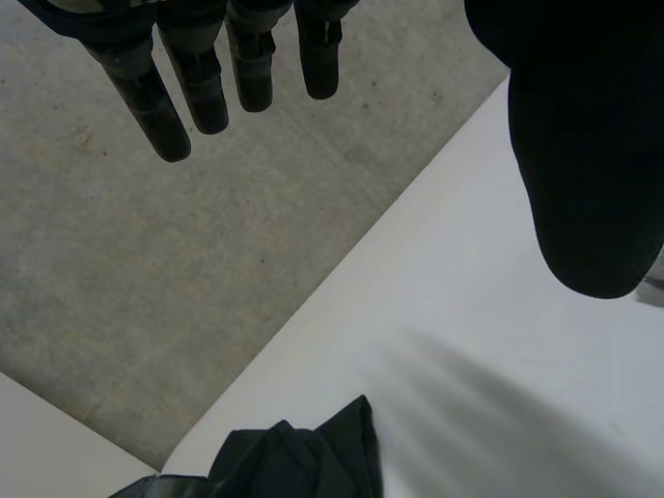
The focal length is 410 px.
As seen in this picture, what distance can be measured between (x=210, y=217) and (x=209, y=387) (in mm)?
276

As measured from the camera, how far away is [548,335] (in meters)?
0.268

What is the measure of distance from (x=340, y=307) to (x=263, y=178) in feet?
0.811

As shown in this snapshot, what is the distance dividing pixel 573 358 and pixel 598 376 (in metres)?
0.020

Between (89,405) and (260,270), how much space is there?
32.7cm

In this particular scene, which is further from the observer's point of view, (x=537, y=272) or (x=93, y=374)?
(x=93, y=374)

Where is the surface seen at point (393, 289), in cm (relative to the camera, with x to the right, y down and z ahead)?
(7.0, 4.4, 47.4)

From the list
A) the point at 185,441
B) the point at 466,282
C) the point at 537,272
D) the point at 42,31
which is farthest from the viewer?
the point at 185,441

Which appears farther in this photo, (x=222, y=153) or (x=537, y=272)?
(x=222, y=153)

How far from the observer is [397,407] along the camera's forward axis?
32.4 centimetres

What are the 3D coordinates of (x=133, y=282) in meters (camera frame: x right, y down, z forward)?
(-0.301, 0.046, 0.611)

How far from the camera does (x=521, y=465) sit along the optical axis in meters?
0.220

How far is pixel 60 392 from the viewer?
0.598m

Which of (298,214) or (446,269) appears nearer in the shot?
(446,269)

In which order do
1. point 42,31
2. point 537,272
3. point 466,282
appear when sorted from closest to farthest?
point 537,272 → point 466,282 → point 42,31

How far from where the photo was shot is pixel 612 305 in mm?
248

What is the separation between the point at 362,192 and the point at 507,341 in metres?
0.451

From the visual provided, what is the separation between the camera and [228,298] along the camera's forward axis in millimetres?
654

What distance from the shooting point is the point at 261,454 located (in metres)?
0.320

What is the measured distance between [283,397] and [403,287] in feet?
0.633

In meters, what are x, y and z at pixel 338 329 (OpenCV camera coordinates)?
(0.007, 0.096, 0.508)

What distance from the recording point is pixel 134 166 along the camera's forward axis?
595 mm

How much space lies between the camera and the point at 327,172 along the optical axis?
68.0 centimetres
